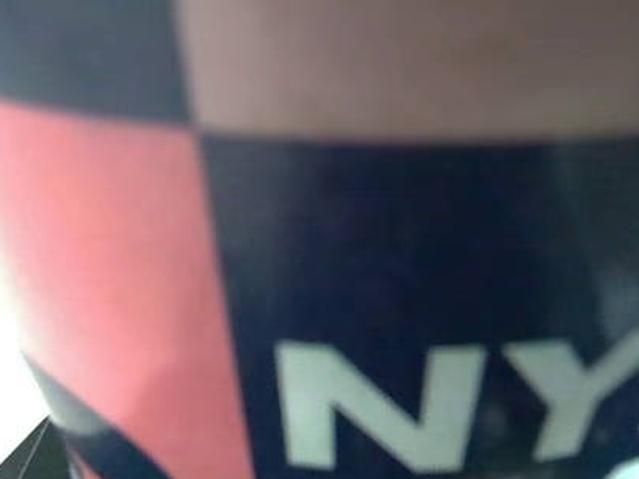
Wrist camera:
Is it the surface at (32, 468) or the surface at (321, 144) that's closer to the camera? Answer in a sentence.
The surface at (321, 144) is nearer.
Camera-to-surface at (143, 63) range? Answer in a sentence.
I'd say 35 mm.
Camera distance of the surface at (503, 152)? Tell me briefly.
About 36 mm.
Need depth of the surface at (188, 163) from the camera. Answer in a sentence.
The surface at (188, 163) sits about 37 mm away.
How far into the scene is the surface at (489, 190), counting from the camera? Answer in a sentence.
The depth is 37 mm.
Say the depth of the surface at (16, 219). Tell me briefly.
Somewhere near 44 mm.
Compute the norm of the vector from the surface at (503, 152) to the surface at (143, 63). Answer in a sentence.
It's about 21 mm.
